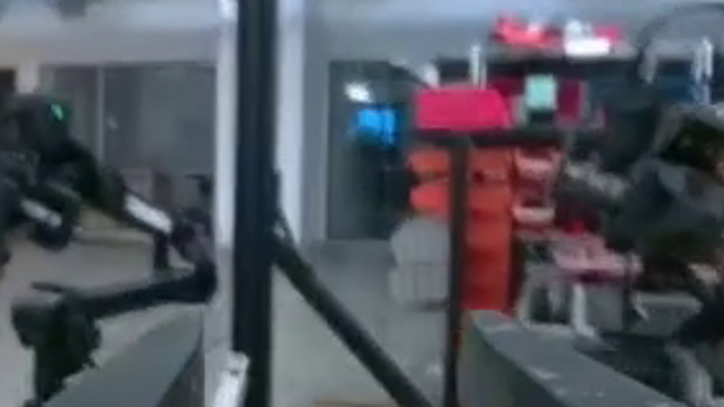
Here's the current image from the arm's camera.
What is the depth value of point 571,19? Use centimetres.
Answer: Somewhere near 468.7 centimetres.
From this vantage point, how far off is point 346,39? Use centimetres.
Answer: Point 346,39 sits about 481.9 centimetres away.
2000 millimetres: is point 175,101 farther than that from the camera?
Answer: yep
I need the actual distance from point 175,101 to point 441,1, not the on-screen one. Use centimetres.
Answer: Just about 161.4 centimetres.
